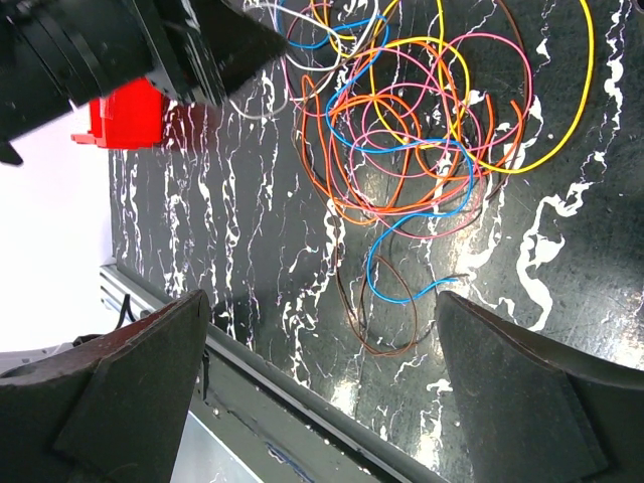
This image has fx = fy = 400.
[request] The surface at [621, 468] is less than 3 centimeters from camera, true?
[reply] no
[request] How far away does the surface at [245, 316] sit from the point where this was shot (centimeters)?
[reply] Maybe 47.0 centimeters.
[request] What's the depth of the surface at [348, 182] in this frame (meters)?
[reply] About 0.338 meters from the camera.
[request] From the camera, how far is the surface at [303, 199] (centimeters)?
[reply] About 37.9 centimeters from the camera.
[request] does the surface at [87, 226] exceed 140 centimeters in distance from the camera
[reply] no
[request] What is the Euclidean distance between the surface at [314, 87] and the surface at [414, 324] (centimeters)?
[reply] Best guess: 22.3 centimeters.
